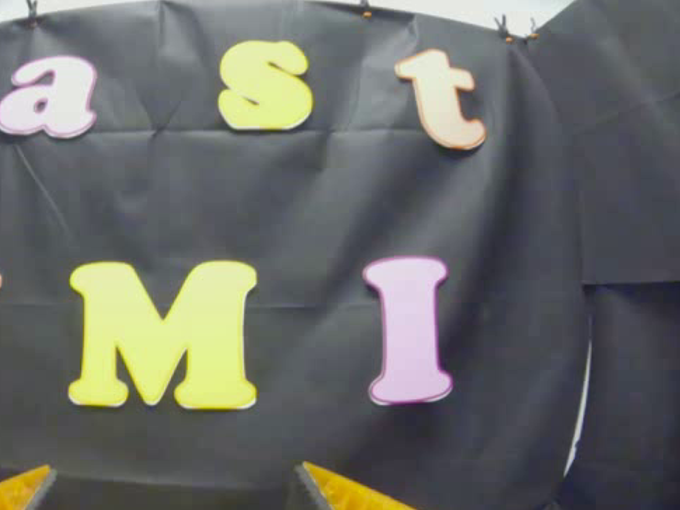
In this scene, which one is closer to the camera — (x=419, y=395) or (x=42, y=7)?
(x=419, y=395)

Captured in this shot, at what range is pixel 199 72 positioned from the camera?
36.98 inches

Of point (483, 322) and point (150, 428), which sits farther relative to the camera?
point (483, 322)

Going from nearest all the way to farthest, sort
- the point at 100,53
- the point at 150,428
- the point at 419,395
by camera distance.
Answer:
the point at 150,428, the point at 419,395, the point at 100,53

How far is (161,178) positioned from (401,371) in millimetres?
618

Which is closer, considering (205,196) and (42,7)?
(205,196)

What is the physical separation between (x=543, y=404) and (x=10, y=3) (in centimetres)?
193.6

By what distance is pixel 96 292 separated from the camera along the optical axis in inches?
29.10

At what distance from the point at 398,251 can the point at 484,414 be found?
0.397 m

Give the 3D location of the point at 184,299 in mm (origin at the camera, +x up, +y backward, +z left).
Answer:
(-89, -776, 277)

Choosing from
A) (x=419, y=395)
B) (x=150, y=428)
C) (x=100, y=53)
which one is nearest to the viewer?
(x=150, y=428)

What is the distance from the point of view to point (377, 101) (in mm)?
984

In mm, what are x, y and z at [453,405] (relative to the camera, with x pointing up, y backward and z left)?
(-311, -824, -239)

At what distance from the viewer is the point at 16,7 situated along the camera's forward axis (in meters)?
0.986

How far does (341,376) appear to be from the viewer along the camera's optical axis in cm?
79.3

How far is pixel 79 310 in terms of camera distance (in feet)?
2.373

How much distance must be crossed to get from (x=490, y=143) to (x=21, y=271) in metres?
1.043

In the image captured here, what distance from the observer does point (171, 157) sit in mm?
855

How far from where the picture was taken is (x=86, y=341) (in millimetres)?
710

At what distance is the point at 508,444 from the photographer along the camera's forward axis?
2.704 ft

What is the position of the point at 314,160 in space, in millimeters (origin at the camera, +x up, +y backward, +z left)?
(216, -911, 42)

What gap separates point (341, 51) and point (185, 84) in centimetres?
39.4

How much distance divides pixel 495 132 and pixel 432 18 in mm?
450
